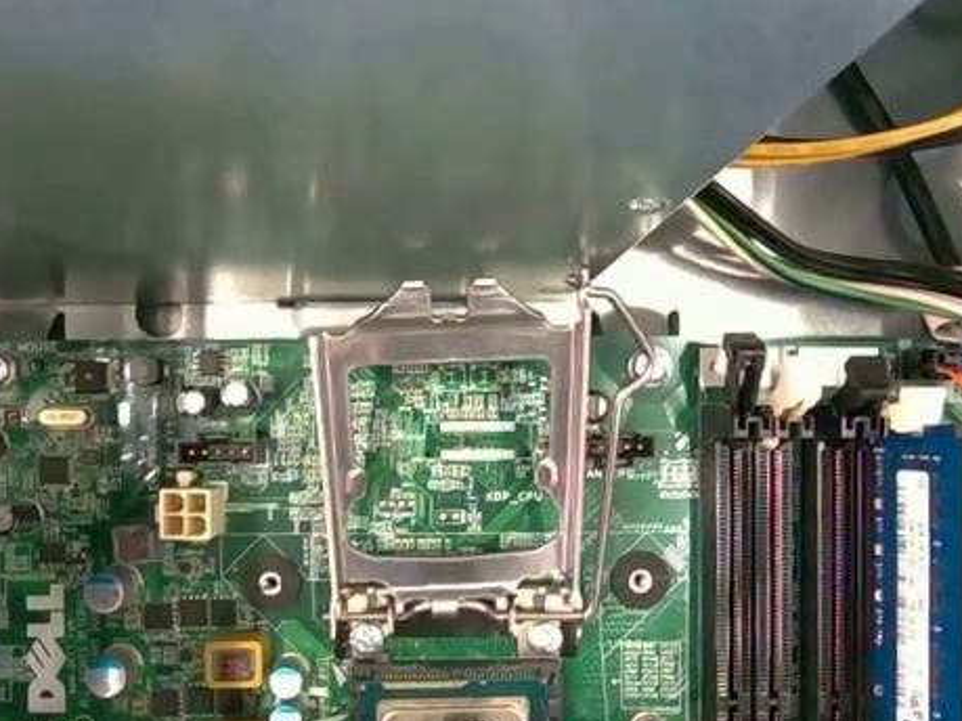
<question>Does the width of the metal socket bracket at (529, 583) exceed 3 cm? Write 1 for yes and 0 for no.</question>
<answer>1</answer>
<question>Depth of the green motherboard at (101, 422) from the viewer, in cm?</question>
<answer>16.9 cm</answer>
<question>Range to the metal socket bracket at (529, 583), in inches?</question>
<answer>6.6 in</answer>
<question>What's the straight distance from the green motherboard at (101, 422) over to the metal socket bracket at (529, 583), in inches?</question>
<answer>3.7 in</answer>
